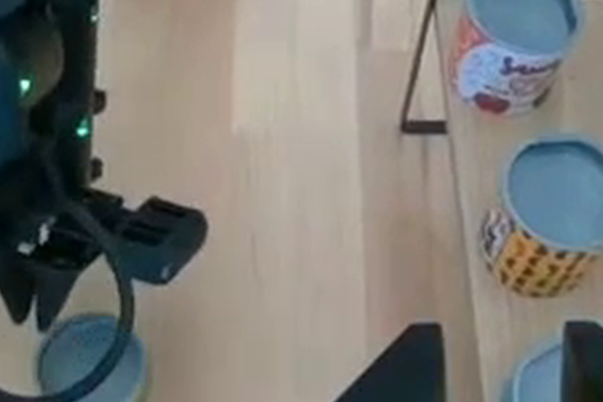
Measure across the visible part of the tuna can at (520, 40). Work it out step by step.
Actual size: about 5.8 cm
Opposite edges: (459, 20), (563, 55)
Size in the image = sqrt((563 - 459)^2 + (55 - 20)^2) = 110 px
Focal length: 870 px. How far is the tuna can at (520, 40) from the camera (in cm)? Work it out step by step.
Depth = focal length * actual size / size in the image = 870 * 5.8 / 110 = 45.9 cm
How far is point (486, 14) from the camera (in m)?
0.462
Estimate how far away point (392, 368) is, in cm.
8.8
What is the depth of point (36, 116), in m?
0.403
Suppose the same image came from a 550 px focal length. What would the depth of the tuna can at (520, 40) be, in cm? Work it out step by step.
Depth = focal length * actual size / size in the image = 550 * 5.8 / 110 = 29.0 cm
